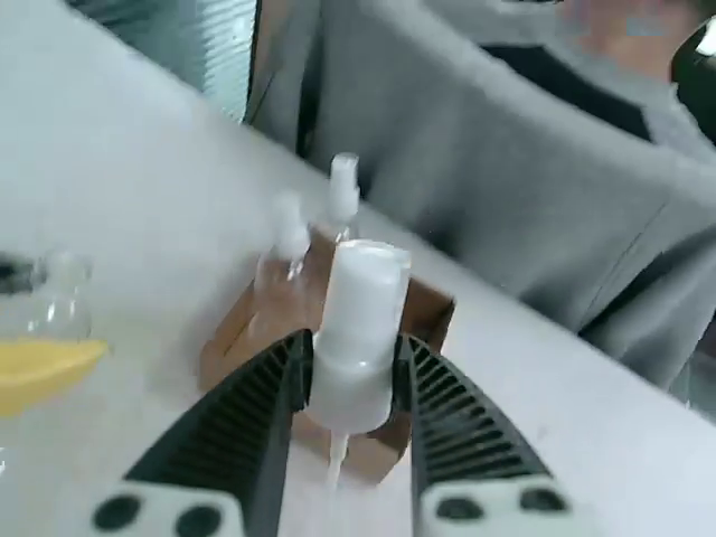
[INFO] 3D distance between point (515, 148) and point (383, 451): 29 cm
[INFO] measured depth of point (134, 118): 51 cm
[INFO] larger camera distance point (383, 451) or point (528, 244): Point (528, 244)
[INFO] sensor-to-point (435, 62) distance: 45 cm
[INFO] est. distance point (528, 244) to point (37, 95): 51 cm
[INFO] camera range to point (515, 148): 46 cm
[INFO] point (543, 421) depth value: 49 cm
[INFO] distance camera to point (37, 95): 49 cm
